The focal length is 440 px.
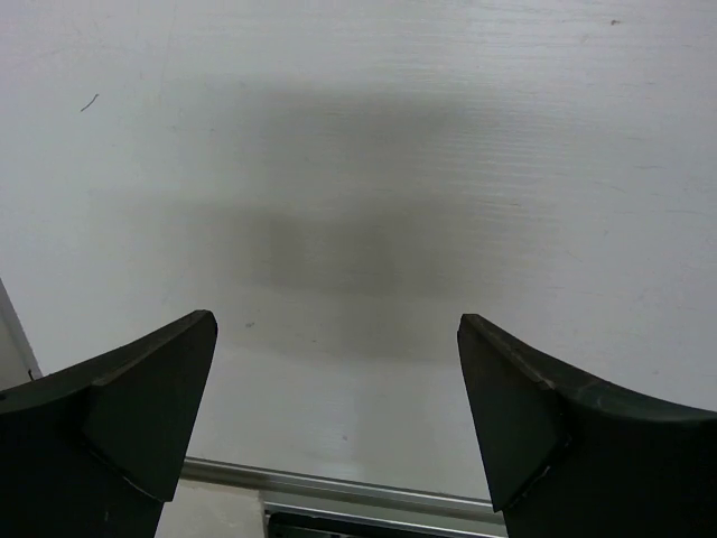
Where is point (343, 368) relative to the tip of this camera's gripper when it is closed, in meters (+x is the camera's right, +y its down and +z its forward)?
(0.001, 0.040, 0.113)

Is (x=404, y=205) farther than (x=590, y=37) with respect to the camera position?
Yes

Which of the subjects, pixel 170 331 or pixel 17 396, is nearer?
pixel 17 396

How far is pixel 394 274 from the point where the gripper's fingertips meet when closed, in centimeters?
8.2

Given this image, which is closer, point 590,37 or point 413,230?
point 590,37

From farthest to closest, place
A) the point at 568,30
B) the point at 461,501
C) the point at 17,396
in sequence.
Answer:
the point at 461,501, the point at 568,30, the point at 17,396

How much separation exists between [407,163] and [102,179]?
0.497ft

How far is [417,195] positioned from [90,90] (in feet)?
0.511

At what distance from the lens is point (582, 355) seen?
0.236 meters

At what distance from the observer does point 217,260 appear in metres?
0.235

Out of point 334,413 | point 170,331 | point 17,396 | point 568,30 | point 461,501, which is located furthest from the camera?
point 461,501

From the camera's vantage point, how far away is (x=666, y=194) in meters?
0.187

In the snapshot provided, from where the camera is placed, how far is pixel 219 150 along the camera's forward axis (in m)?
0.203

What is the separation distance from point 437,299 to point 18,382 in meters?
0.311

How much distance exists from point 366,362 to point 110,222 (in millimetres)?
160

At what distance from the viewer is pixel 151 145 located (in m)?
0.206

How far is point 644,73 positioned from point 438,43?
0.259 feet

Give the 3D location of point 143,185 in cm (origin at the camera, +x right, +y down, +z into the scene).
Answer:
(-10.3, -4.4, 21.8)

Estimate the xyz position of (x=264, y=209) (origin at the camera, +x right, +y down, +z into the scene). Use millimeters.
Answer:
(-42, -31, 216)

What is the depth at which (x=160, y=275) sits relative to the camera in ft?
0.804

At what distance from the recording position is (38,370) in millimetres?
307

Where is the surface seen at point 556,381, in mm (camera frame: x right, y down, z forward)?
(41, 21, 86)

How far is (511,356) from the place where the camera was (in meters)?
0.102

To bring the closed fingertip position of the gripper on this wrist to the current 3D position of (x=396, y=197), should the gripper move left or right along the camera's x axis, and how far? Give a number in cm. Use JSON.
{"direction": "right", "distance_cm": 2.7}

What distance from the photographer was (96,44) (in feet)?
0.610

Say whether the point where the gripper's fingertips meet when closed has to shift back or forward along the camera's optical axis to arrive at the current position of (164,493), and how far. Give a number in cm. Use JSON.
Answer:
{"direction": "back", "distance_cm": 3.7}

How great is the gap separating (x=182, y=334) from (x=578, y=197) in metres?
0.171
